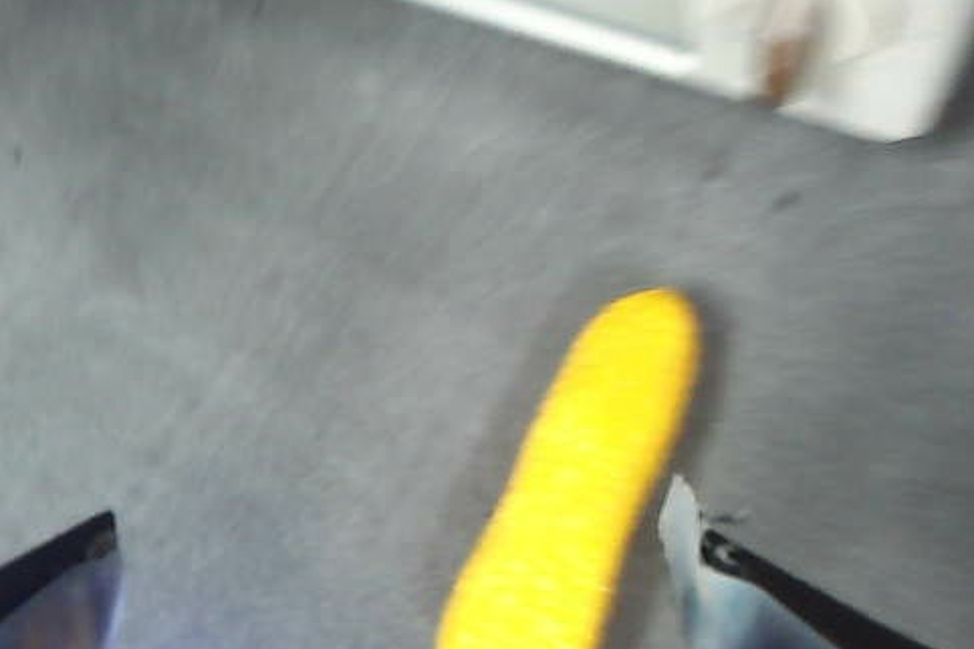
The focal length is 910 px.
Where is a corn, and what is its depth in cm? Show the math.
Pixel: (597, 454)
Edges: (505, 493), (630, 535)
Size in pixels = √((630 - 505)² + (535 - 493)²) = 132 px
Actual size ≈ 3.7 cm
Distance from the camera = focal length · actual size / size in pixels = 910 · 3.7 / 132 = 25.5 cm
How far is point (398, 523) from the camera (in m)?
0.289
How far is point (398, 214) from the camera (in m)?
0.318
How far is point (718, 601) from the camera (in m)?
0.094
